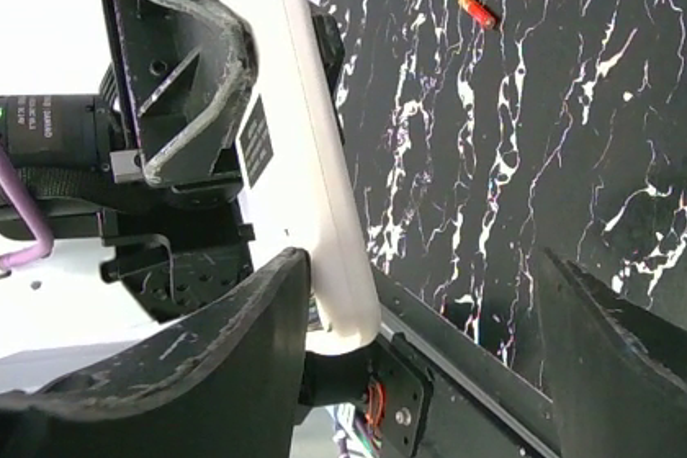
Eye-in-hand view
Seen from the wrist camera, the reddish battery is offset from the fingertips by 1 inch to the right.
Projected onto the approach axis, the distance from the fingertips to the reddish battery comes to 13 inches.
